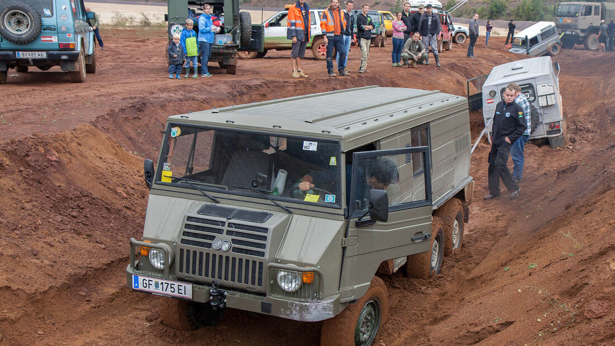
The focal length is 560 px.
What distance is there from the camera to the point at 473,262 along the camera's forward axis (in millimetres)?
7820

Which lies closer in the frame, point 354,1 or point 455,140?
point 455,140

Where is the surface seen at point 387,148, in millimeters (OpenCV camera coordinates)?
(818, -251, 5715)

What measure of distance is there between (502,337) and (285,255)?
1969mm

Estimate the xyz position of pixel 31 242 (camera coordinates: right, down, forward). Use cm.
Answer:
(-315, 79, 639)

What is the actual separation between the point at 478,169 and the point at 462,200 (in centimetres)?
511

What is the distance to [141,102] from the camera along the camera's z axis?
36.7 ft

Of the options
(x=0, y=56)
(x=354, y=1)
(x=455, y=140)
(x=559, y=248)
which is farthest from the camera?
(x=354, y=1)

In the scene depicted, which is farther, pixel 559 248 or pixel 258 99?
pixel 258 99

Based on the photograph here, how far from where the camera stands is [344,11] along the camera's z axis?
54.2 ft

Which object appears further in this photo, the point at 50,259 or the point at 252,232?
the point at 50,259

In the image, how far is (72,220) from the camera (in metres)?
7.13

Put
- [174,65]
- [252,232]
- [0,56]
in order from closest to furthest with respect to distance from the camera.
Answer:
[252,232], [0,56], [174,65]

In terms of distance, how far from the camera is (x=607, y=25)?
3547cm

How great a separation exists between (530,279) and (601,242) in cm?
80

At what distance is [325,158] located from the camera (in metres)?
4.93

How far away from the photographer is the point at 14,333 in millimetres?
5402

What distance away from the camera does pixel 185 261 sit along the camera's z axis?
15.9 ft

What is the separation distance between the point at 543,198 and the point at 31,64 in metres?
11.4

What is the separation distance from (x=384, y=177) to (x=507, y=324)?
5.61 ft

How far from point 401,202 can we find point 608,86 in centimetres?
2047

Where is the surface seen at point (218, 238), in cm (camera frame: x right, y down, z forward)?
(-75, 55, 475)

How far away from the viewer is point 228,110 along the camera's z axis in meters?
5.89
